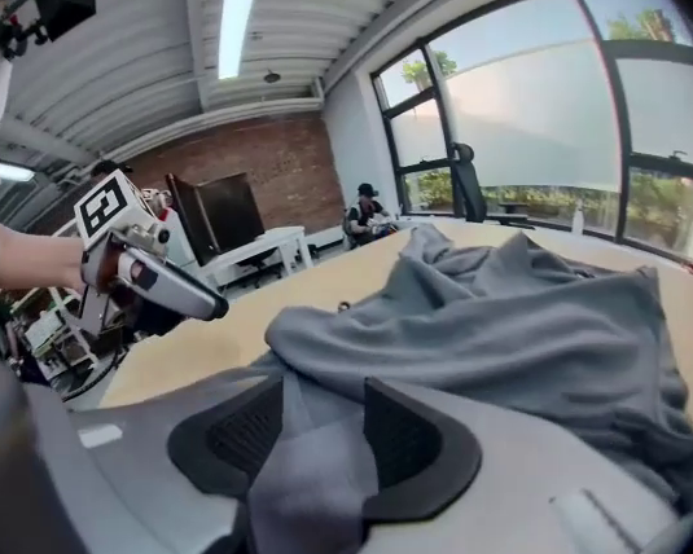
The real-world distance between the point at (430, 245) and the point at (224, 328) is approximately 44.0 centimetres.
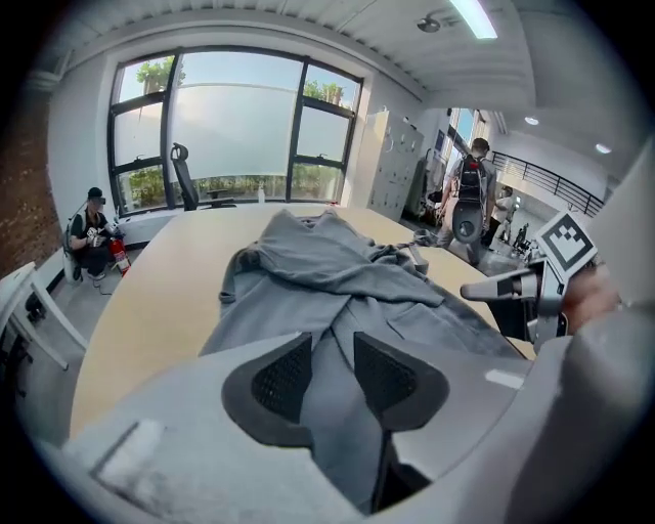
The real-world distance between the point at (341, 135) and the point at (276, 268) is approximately 256.4 centimetres.
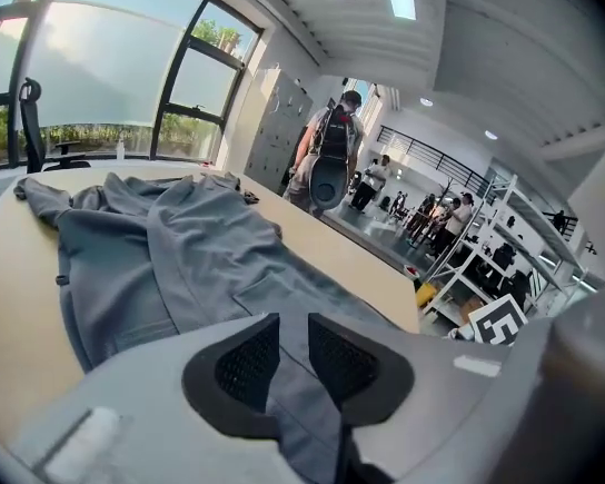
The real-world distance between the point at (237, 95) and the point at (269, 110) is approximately 65.9 centimetres.
